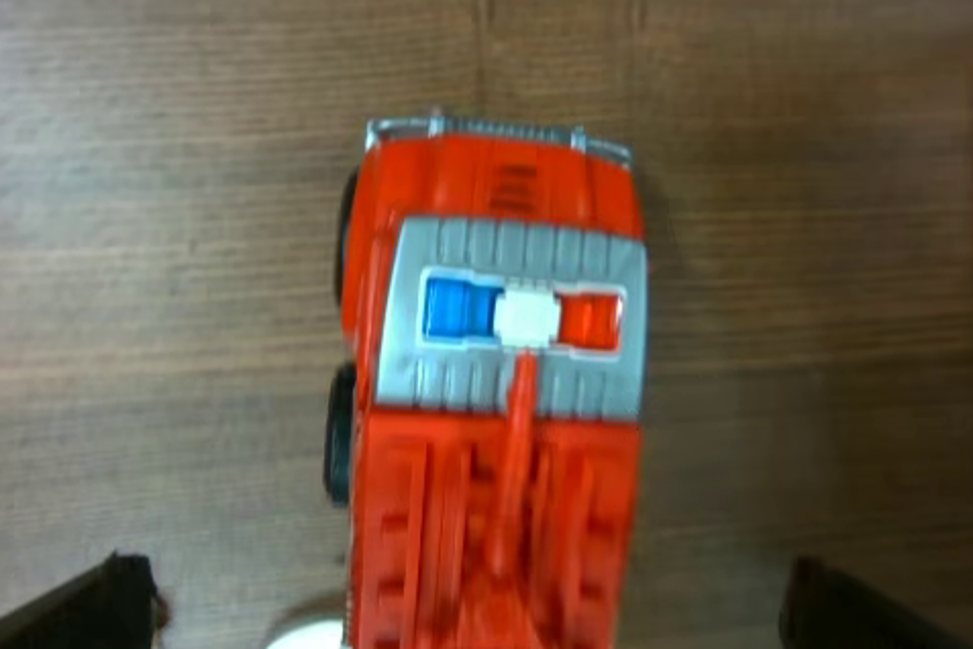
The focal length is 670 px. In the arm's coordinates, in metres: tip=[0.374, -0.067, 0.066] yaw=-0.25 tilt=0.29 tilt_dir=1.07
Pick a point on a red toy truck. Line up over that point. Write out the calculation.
Red toy truck: at (492, 262)
Going straight down, the gripper lands at: (460, 553)
Gap right in the picture: about 0.005 m
Gap up in the picture: about 0.047 m
Picture right, in the arm's axes = (cos(yaw), sin(yaw)) = (cos(-0.25), sin(-0.25)) = (0.969, -0.247)
Picture up, in the arm's axes = (-sin(yaw), cos(yaw)) = (0.247, 0.969)
Move = gap right * picture right + gap up * picture up = 0.005 * (0.969, -0.247) + 0.047 * (0.247, 0.969) = (0.016, 0.044) m
New position = tip + move = (0.374, -0.067) + (0.016, 0.044) = (0.390, -0.023) m
Length of the move = sqrt(0.016^2 + 0.044^2) = 0.047 m
Lined up before moving (within 0.02 m)? 0.047 >= 0.02, so no
